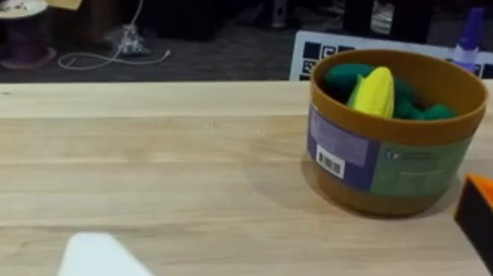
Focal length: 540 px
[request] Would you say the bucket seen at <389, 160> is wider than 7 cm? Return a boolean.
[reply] true
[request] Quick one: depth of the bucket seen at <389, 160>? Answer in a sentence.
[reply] The bucket seen at <389, 160> sits 41.6 cm from the camera.
